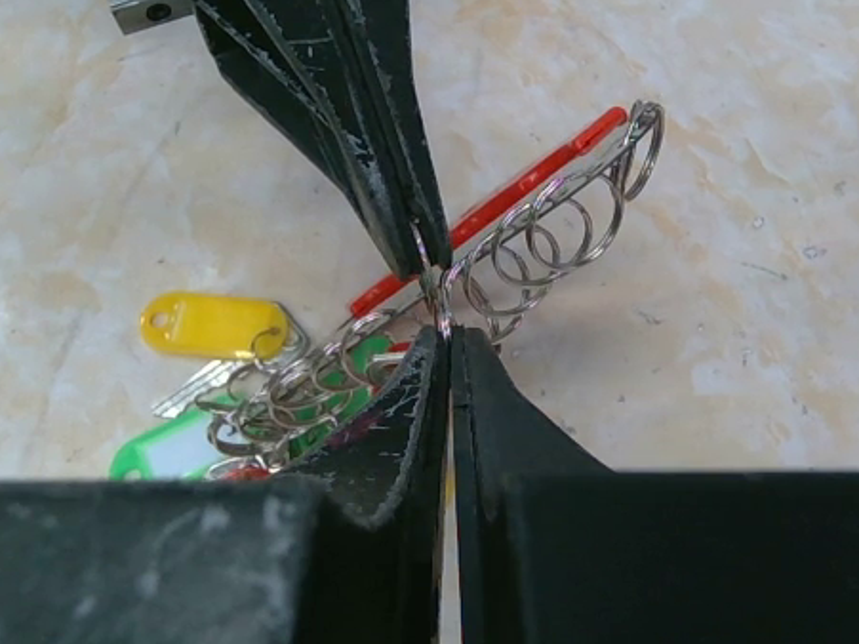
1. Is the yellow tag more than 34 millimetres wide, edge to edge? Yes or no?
no
